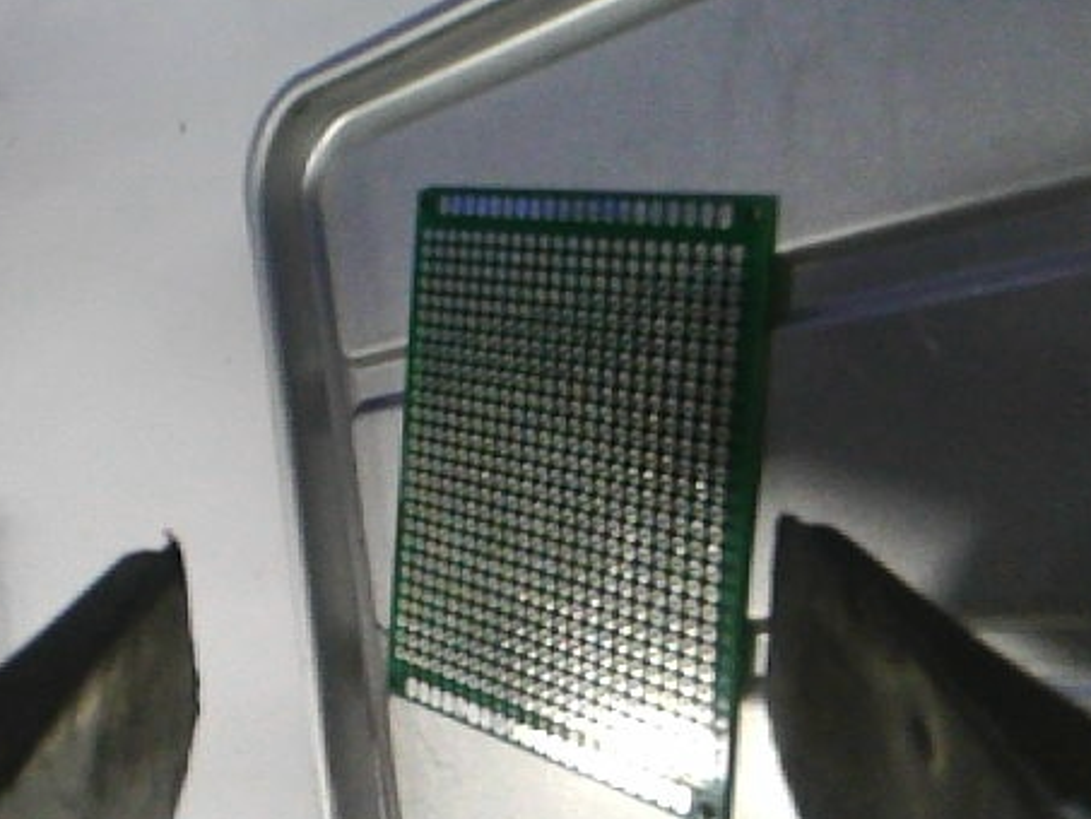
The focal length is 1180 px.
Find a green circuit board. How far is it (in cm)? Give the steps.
Location: (588, 328)
Edge pixels: (561, 765), (597, 193)
Size in pixels = √((597 − 561)² + (765 − 193)²) = 573 px
Actual size ≈ 7.9 cm
Depth = focal length × actual size / size in pixels = 1180 × 7.9 / 573 = 16.3 cm
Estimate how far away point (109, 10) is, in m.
0.248
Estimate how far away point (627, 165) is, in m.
0.159
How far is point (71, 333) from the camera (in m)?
0.258
